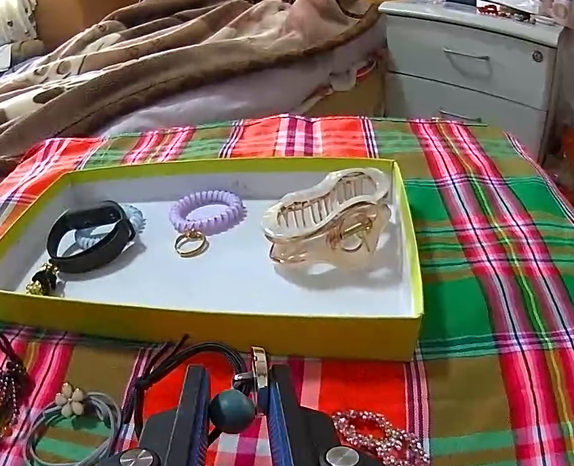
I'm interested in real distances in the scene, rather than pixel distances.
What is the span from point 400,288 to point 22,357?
0.749ft

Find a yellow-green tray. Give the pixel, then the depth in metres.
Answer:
(197, 324), 0.194 metres

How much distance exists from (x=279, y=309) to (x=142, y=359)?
0.079 meters

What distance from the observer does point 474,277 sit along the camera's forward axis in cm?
23.8

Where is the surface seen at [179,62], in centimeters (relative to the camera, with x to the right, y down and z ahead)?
(-18.3, -30.9, 68.6)

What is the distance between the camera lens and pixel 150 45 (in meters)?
1.024

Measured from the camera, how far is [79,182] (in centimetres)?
33.3

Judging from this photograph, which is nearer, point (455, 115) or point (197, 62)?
point (197, 62)

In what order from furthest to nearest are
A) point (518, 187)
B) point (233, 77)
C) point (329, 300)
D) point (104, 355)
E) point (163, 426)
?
point (233, 77), point (518, 187), point (329, 300), point (104, 355), point (163, 426)

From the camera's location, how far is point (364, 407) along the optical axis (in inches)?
7.01

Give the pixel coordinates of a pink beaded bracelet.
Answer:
(380, 433)

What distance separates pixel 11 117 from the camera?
757 millimetres

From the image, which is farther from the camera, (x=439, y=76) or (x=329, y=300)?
(x=439, y=76)

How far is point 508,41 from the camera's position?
693 mm

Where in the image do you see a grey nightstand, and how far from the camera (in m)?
(475,70), 0.775 m

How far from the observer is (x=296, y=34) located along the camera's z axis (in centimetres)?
84.5

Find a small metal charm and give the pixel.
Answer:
[261, 365]

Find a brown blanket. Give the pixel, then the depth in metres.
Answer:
(102, 90), 0.610 metres

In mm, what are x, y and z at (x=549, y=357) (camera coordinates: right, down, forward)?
(145, 62, 186)

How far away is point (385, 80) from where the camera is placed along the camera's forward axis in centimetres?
93.4

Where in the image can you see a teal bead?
[232, 410]

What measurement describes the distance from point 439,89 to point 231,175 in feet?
2.356

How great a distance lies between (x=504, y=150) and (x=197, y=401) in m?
0.391
